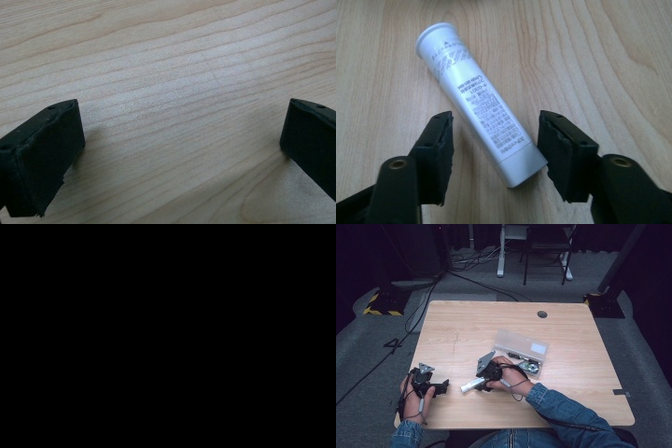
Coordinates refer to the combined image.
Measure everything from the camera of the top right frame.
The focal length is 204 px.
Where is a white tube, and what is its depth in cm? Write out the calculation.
Location: (477, 102)
Opposite edges: (426, 28), (529, 177)
Size in the image = √((529 - 426)² + (177 - 28)²) = 181 px
True size ≈ 8.8 cm
Depth = focal length · true size / size in the image = 204 · 8.8 / 181 = 9.9 cm
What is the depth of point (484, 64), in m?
0.128
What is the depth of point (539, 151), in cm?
8.9
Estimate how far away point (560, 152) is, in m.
0.073
